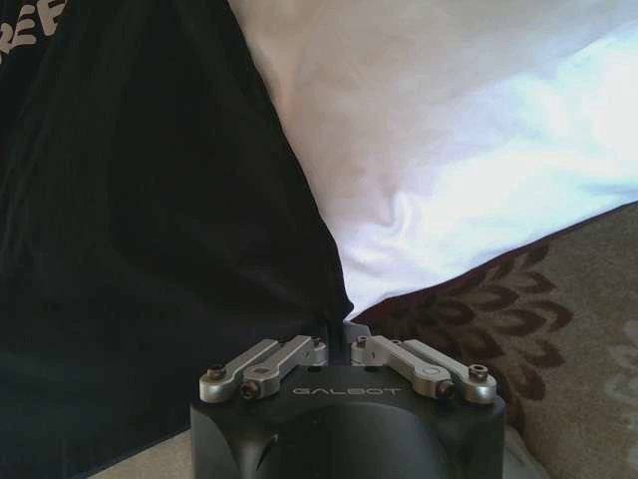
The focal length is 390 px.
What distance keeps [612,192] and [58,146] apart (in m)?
0.43

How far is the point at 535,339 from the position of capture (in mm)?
919

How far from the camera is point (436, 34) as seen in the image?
239mm

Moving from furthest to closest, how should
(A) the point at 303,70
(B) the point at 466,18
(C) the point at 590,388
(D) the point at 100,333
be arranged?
(C) the point at 590,388 > (D) the point at 100,333 > (A) the point at 303,70 > (B) the point at 466,18

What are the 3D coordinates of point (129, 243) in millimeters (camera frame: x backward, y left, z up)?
(-296, 141, -1)

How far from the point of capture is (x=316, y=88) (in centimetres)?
26.2

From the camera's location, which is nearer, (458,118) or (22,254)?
(458,118)

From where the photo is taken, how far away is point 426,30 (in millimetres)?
240

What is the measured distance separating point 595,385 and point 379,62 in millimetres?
933

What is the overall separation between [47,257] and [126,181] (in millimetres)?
92

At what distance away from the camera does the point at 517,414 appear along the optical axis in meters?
0.91

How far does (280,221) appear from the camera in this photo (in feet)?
0.90

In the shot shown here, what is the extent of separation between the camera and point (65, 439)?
13.00 inches

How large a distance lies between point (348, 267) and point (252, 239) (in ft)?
0.24

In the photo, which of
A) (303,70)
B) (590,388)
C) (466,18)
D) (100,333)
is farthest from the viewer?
(590,388)

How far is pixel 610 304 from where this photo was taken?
34.12 inches

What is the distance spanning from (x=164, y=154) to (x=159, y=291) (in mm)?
104

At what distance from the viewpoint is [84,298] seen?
0.30 m

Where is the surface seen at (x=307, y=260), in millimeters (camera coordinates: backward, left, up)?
(-270, 5, -13)

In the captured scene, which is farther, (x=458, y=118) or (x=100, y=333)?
(x=100, y=333)

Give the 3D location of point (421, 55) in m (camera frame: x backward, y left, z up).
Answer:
(-0.242, -0.067, 0.117)

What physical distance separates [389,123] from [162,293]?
20.4cm
